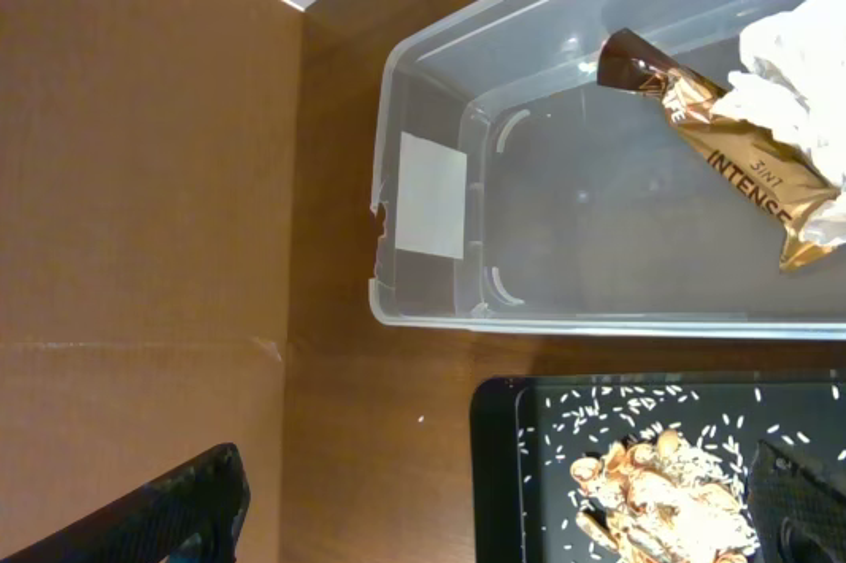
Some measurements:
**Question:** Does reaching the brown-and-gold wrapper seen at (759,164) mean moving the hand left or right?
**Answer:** Right

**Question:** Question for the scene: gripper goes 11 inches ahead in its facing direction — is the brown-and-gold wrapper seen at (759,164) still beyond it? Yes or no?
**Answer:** No

